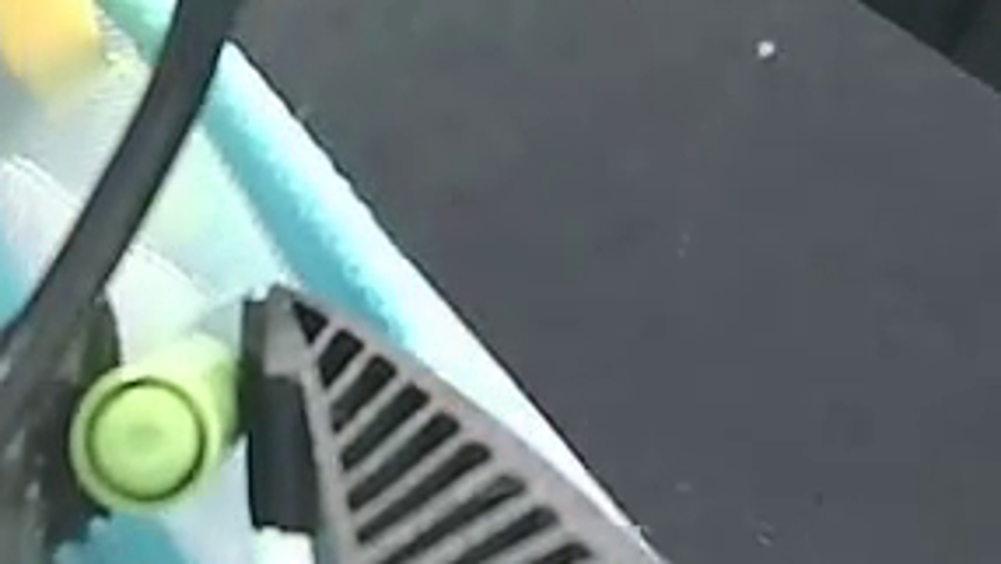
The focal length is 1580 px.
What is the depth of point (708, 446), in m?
0.345
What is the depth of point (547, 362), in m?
0.355
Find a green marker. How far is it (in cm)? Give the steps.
Pixel: (145, 439)
Endpoints: (75, 473), (234, 385)
Apparent span = √((234 − 75)² + (473 − 385)²) = 182 px
Physical span ≈ 1.4 cm
Distance = focal length × physical span ÷ apparent span = 1580 × 1.4 ÷ 182 = 12.2 cm
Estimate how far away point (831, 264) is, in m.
0.400
